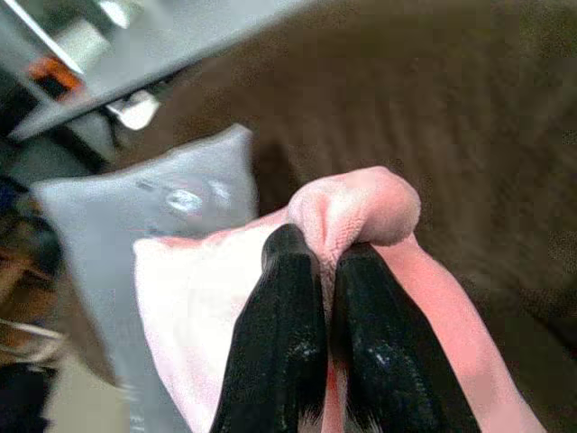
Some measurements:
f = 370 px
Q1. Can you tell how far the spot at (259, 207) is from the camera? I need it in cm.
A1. 51.8

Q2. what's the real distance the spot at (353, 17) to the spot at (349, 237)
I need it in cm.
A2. 41.6

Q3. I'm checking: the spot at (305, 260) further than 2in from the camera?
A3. Yes

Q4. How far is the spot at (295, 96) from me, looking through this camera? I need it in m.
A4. 0.455

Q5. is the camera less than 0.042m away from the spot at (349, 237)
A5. No

